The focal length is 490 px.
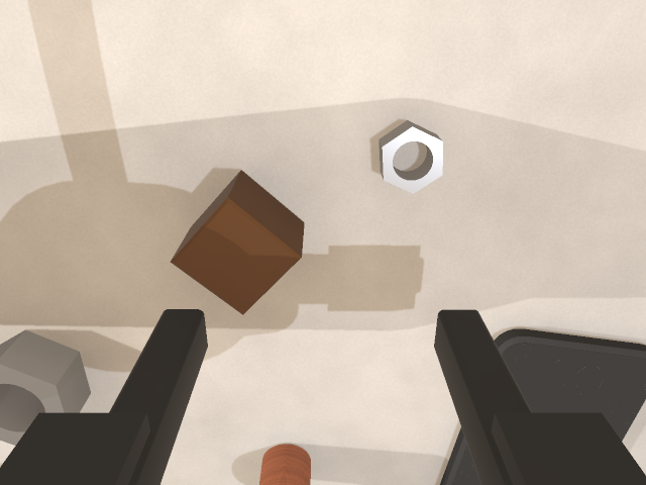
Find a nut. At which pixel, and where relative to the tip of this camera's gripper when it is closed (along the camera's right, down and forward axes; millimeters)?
(421, 172), offset (33, -50, 10)

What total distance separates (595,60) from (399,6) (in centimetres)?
6.4

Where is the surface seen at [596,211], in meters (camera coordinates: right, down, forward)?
(0.098, -0.011, 0.176)

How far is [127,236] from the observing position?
179mm

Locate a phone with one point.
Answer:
(565,383)

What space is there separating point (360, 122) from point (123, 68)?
0.077m

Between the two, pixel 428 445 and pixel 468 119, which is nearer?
pixel 468 119

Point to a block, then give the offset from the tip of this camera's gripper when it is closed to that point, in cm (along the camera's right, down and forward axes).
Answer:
(241, 244), offset (-2.4, -2.6, -0.5)

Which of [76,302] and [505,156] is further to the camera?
[76,302]

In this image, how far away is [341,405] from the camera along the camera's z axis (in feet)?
0.705

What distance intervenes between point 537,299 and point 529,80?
8.4 cm

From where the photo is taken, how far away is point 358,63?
154mm

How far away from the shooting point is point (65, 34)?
15.0cm

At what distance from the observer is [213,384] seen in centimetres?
20.9

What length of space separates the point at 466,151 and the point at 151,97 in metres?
0.106

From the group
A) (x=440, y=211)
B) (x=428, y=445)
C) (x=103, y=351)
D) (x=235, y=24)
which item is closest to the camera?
(x=235, y=24)

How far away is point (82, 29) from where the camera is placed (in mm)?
149

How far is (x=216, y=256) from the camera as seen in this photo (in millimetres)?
150

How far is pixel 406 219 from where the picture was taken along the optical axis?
17.7 cm

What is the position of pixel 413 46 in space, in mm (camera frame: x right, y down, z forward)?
(28, -61, 152)
